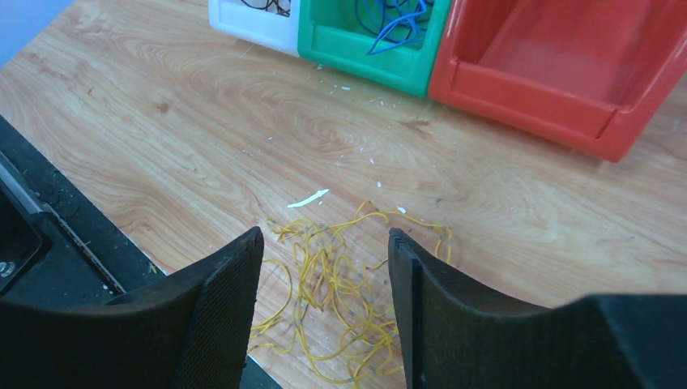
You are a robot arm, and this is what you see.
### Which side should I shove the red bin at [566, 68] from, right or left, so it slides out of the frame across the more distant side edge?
right

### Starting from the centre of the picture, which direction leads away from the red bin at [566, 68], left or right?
left

